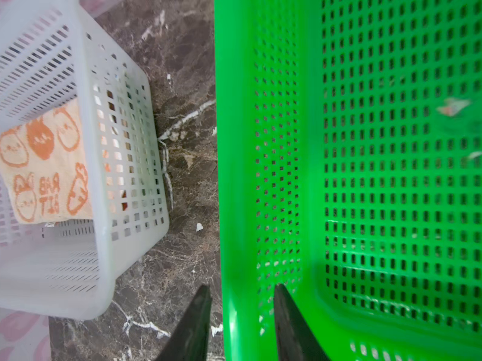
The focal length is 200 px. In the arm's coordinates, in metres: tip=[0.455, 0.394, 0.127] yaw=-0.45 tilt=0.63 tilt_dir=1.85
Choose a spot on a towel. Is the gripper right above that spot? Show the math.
Towel: at (38, 152)
Going straight down, the gripper lands at: (253, 278)
Error right in the picture: about -0.323 m
Error up in the picture: about 0.087 m
Picture right, in the arm's axes = (cos(yaw), sin(yaw)) = (cos(-0.45), sin(-0.45)) = (0.900, -0.435)
Picture up, in the arm's axes = (-sin(yaw), cos(yaw)) = (0.435, 0.900)
Move = error right * picture right + error up * picture up = -0.323 * (0.900, -0.435) + 0.087 * (0.435, 0.900) = (-0.253, 0.219) m
Goal = tip + move = (0.455, 0.394) + (-0.253, 0.219) = (0.202, 0.613) m
Length of the move = sqrt((-0.253)^2 + 0.219^2) = 0.335 m
Lined up (within 0.02 m)? 0.335 >= 0.02, so no
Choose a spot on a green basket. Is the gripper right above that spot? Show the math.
Green basket: at (375, 208)
Going straight down, the gripper lands at: (253, 278)
Error right in the picture: about 0.069 m
Error up in the picture: about 0.029 m
Picture right, in the arm's axes = (cos(yaw), sin(yaw)) = (cos(-0.45), sin(-0.45)) = (0.900, -0.435)
Picture up, in the arm's axes = (-sin(yaw), cos(yaw)) = (0.435, 0.900)
Move = error right * picture right + error up * picture up = 0.069 * (0.900, -0.435) + 0.029 * (0.435, 0.900) = (0.075, -0.004) m
Goal = tip + move = (0.455, 0.394) + (0.075, -0.004) = (0.530, 0.390) m
Length of the move = sqrt(0.075^2 + (-0.004)^2) = 0.075 m
Lined up (within 0.02 m)? 0.075 >= 0.02, so no
